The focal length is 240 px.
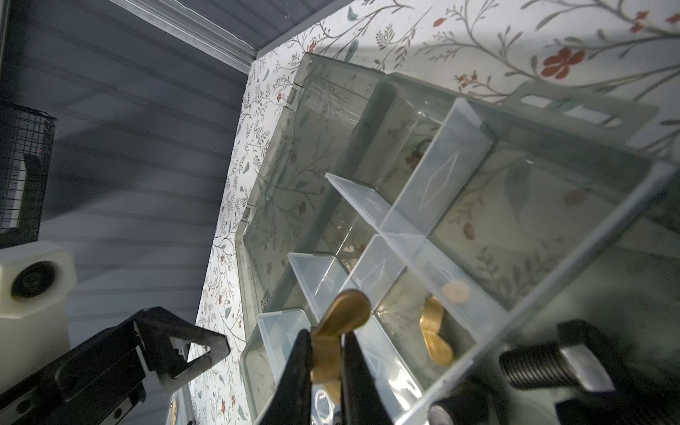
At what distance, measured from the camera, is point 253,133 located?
459 mm

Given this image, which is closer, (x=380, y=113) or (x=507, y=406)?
(x=507, y=406)

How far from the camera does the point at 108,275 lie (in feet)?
1.724

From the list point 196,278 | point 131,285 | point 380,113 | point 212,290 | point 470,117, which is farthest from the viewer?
point 196,278

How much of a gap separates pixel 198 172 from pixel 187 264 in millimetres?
226

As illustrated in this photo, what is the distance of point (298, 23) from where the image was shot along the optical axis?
16.71 inches

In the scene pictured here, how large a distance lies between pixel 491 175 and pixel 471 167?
12 millimetres

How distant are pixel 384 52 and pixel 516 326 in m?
0.225

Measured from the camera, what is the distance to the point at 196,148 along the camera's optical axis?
22.50 inches

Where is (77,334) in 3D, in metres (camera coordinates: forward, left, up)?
(0.516, 0.545, -0.259)

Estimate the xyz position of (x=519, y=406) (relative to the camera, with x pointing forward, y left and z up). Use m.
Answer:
(0.119, -0.096, -0.093)

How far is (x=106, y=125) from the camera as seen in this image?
1.540 feet

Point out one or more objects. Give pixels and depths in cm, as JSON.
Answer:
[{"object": "brass wing nut", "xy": [344, 316], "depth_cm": 8.9}]

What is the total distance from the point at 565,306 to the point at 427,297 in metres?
0.063

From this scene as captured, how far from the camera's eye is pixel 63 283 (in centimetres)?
14.6

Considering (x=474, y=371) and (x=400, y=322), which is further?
(x=400, y=322)

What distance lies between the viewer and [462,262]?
150 mm

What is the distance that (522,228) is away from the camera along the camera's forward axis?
12.9 cm
